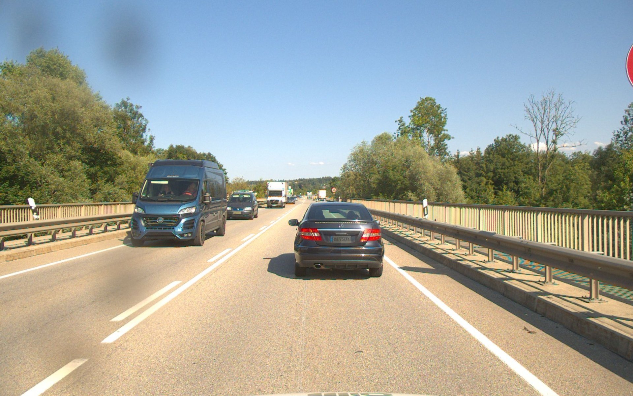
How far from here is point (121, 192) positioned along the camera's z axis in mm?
45644

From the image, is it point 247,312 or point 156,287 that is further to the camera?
point 156,287

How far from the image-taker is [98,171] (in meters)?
44.6

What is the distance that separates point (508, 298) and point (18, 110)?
3998 cm

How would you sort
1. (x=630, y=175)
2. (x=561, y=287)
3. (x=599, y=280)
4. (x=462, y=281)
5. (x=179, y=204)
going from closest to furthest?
(x=599, y=280)
(x=561, y=287)
(x=462, y=281)
(x=179, y=204)
(x=630, y=175)

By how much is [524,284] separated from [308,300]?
3.31 meters

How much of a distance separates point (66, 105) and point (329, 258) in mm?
39449

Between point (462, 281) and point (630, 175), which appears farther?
point (630, 175)

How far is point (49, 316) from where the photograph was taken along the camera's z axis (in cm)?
671

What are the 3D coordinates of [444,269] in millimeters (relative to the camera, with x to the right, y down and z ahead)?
(2584, 1495, 11199)

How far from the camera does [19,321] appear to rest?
21.3 feet

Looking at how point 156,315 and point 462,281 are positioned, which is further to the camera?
point 462,281

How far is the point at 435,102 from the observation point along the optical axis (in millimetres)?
78326

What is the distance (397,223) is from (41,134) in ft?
112

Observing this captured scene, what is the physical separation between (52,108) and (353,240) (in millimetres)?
36035

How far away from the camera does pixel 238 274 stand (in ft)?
34.1

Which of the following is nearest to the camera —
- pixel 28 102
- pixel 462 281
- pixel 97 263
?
pixel 462 281

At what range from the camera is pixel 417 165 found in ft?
187

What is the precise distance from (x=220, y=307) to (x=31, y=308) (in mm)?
2545

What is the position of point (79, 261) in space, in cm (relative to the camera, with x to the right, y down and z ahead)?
(-564, 147, 1240)

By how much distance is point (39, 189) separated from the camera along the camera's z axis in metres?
40.3

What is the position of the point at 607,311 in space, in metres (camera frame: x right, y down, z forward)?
(3.31, 1.29, 6.17)

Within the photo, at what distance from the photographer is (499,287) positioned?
8686 mm
